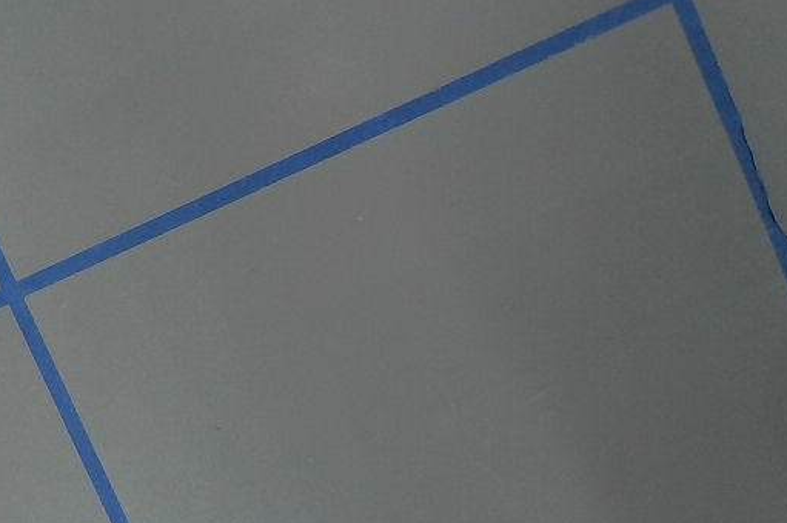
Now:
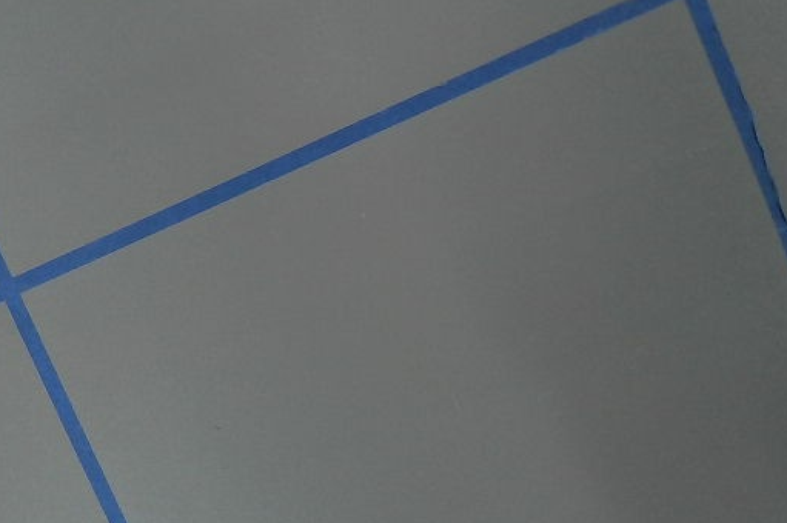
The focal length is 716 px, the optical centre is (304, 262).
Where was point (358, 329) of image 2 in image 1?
[355, 331]
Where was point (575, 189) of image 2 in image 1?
[567, 192]
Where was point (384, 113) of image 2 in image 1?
[379, 118]
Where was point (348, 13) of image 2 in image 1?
[344, 20]
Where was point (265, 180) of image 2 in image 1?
[263, 185]
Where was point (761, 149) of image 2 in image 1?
[750, 152]
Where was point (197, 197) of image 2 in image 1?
[197, 202]
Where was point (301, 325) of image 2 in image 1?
[299, 327]
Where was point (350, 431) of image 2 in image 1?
[348, 431]
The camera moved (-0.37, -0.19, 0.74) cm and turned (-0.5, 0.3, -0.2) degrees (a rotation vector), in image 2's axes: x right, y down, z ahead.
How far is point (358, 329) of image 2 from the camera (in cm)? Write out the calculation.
Same point in image 1: (355, 331)
Lens distortion: small
With the camera's turn undone = (355, 331) rotated by (0.5, -0.3, 0.2) degrees = (351, 325)
Disparity in x = 351 − 358 = -7 px, too small to triangulate
Depth ≈ 39.9 cm
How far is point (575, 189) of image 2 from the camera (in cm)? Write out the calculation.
Same point in image 1: (567, 192)
Lens distortion: small
With the camera's turn undone = (567, 192) rotated by (0.5, -0.3, 0.2) degrees = (563, 187)
Disparity in x = 563 − 575 = -12 px
Pixels from centre = 563 − 304 = 259 px
Depth = (focal length × move right − pixels from centre × move ahead) ÷ disparity = (716 × (-0.37) − 259 × 0.74) ÷ (-12) = (-264.92 − 191.66) ÷ (-12) = -456.58 ÷ (-12) = 38.0 cm
